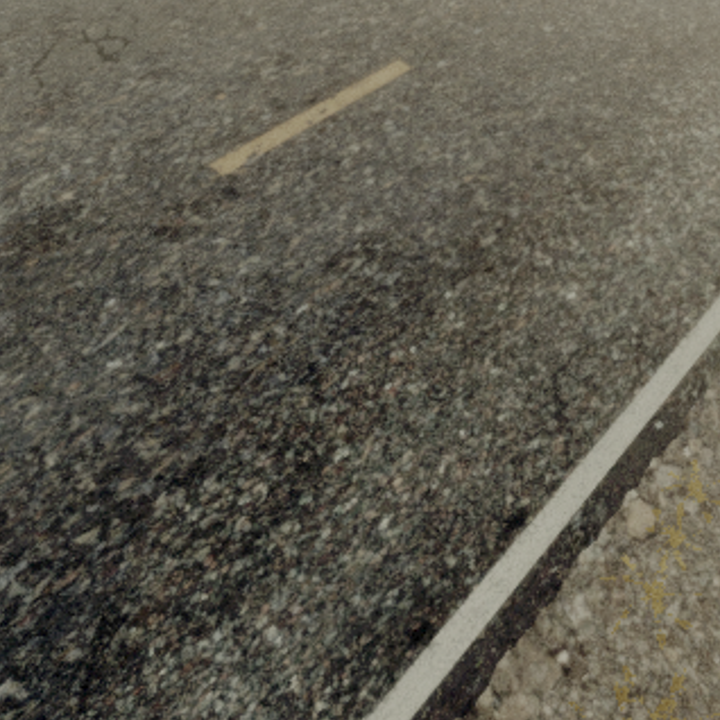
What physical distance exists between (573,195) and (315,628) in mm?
3901

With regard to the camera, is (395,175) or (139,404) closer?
(139,404)

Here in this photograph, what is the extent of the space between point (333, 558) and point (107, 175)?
343cm

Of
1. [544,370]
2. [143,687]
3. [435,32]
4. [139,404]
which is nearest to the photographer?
[143,687]

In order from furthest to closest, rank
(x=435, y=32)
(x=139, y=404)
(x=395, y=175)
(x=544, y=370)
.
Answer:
(x=435, y=32)
(x=395, y=175)
(x=544, y=370)
(x=139, y=404)

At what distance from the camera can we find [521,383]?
16.6 ft

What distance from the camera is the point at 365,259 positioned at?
5.45m

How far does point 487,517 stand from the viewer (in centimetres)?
461

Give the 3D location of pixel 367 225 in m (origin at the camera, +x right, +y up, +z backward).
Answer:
(0.07, 1.08, -5.62)

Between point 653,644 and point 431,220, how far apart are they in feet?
10.7

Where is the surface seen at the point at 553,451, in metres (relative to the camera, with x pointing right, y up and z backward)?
(1.29, -0.58, -4.85)

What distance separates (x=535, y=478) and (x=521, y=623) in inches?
33.3

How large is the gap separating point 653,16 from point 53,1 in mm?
6301

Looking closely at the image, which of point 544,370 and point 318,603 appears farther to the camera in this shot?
point 544,370

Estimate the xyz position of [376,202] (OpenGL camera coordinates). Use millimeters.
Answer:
(148, 1292, -5736)

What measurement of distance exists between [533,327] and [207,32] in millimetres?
4274

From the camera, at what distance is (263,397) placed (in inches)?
191

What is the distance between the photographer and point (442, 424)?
4.86 meters

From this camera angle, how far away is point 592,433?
4.93 m

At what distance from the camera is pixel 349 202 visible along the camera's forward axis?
572 cm

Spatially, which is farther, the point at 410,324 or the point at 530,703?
the point at 410,324

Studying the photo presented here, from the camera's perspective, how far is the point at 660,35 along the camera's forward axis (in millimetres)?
7205

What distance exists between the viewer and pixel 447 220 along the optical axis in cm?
570
